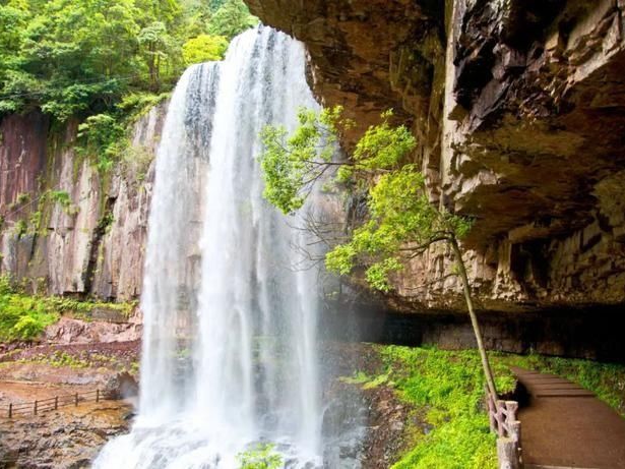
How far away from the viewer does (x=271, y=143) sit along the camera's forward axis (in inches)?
369

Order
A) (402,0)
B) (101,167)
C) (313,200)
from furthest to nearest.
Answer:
1. (101,167)
2. (313,200)
3. (402,0)

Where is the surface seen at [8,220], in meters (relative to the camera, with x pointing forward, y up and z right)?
(26.82, 0.85, -18.13)

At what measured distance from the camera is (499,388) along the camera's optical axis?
10.1 metres

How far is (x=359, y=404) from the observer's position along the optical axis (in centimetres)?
1347

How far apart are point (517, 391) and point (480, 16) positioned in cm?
895

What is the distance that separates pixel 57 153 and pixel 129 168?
20.9 ft

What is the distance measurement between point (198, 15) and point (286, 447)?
30157mm

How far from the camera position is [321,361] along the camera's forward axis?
17.5 m

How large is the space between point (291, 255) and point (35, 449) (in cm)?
1094

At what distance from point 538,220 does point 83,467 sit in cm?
1470

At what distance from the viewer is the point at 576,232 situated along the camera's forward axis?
8.30 metres

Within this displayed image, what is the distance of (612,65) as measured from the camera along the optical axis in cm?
381

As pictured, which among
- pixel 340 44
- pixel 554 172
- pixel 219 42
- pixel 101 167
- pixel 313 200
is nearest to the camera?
pixel 554 172

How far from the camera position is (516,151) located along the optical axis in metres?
5.72

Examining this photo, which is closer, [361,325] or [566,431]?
[566,431]

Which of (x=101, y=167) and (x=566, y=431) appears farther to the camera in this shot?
(x=101, y=167)

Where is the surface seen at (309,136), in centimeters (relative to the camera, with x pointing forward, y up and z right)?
(911, 199, -6)

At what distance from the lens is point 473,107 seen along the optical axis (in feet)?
18.3

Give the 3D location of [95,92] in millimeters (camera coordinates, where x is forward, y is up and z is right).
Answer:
(26135, 8286, -12661)

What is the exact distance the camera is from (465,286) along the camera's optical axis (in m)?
8.83

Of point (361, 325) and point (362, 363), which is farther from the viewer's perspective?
point (361, 325)

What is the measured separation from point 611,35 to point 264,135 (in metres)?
7.04
